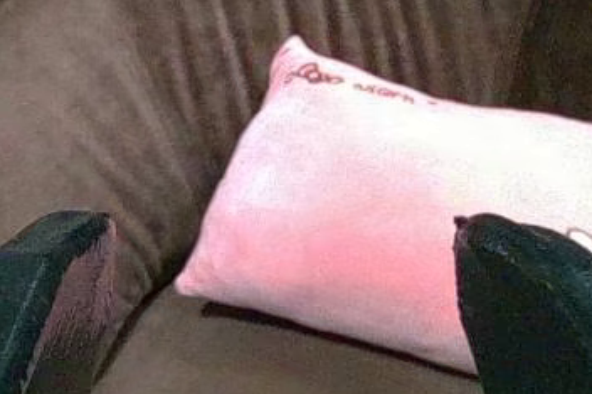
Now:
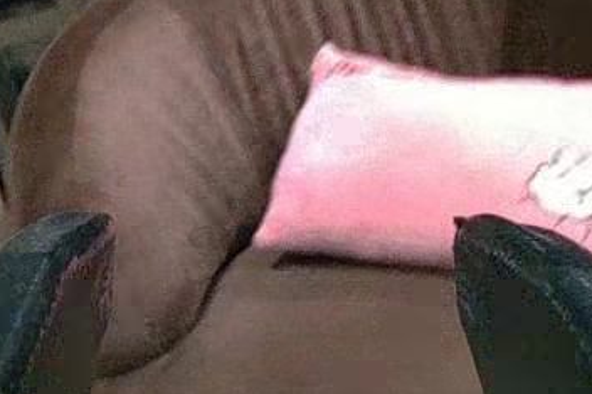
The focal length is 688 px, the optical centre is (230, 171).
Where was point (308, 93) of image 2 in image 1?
[264, 99]
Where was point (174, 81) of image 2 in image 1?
[91, 73]
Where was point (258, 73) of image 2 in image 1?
[204, 67]
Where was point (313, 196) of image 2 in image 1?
[250, 241]
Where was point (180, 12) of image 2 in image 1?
out of view
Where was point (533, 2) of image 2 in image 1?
[565, 3]
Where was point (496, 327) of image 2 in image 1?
on the gripper
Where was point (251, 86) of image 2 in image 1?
[194, 83]
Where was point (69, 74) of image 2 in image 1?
out of view
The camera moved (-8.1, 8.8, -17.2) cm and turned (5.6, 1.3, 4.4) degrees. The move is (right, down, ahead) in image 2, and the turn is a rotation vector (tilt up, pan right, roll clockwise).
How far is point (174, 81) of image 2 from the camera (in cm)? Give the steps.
Same point in image 1: (91, 73)
Lens distortion: small
Without the rotation = (91, 73) rotated by (-5.6, -1.3, -4.4) degrees = (71, 152)
Shift in x = 71 - 174 = -103 px
Pixels from centre = 71 - 230 = -159 px
Depth = (focal length * move right - pixels from centre * move ahead) / shift = (688 * (-8.1) - (-159) * (-17.2)) / (-103) = (-5572.8 - 2734.8) / (-103) = -8307.6 / (-103) = 80.7 cm
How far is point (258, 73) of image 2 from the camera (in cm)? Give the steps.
Same point in image 1: (204, 67)
Lens distortion: small
Without the rotation = (204, 67) rotated by (-5.6, -1.3, -4.4) degrees = (183, 138)
Shift in x = 183 - 258 = -75 px
Pixels from centre = 183 - 230 = -47 px
Depth = (focal length * move right - pixels from centre * move ahead) / shift = (688 * (-8.1) - (-47) * (-17.2)) / (-75) = (-5572.8 - 808.4) / (-75) = -6381.2 / (-75) = 85.1 cm
